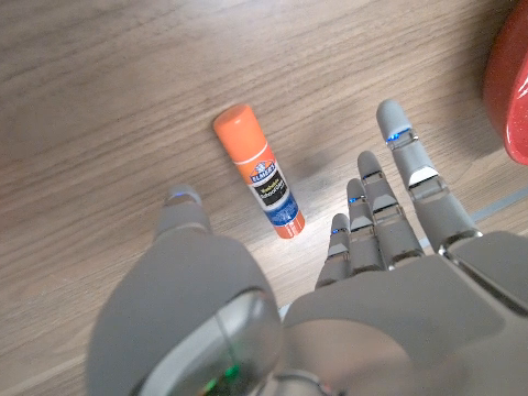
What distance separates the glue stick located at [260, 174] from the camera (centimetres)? 16.8
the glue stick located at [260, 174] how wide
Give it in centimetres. 2.6
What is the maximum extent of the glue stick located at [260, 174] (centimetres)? 10.6
